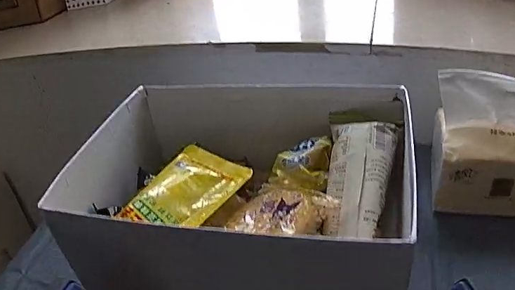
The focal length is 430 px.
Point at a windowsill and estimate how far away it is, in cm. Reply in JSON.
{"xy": [300, 6], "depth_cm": 62.5}
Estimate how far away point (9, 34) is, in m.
0.788
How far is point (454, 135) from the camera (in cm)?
39.4
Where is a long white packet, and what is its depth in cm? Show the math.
Location: (363, 155)
Edge pixels: (329, 176), (388, 181)
Span in the image = √((388 − 329)² + (181 − 176)²) = 59 px
Actual span ≈ 5.2 cm
Distance = focal length × actual span ÷ span in the image = 430 × 5.2 ÷ 59 = 37.9 cm
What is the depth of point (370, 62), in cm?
48.7
